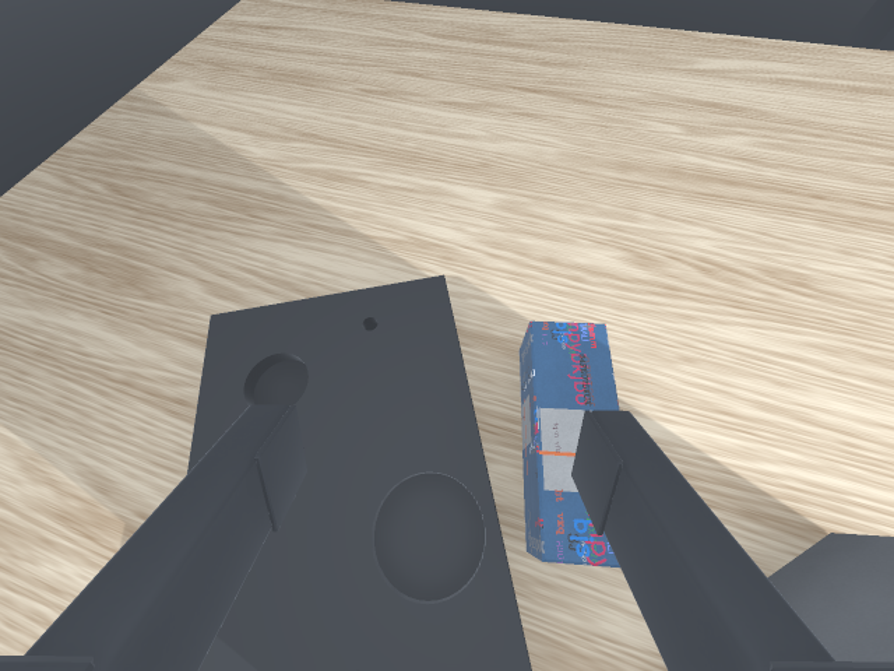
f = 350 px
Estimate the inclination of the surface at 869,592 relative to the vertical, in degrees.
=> 0
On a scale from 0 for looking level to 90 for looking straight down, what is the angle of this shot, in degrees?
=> 63
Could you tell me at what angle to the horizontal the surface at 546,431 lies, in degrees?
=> 0
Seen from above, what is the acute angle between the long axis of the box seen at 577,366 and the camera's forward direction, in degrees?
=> 8
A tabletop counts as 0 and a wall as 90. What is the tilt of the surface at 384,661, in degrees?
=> 0
